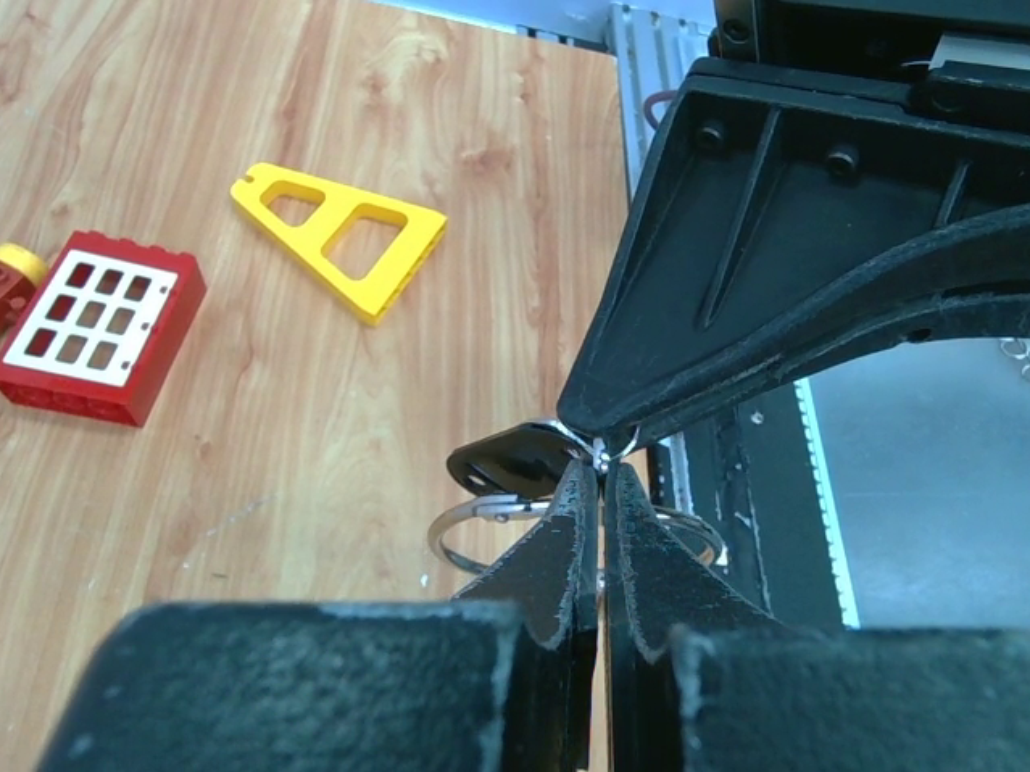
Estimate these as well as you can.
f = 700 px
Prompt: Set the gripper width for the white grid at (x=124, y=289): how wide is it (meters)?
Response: Best guess: 0.059 meters.

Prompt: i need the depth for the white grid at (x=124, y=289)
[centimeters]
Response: 37.5 centimeters from the camera.

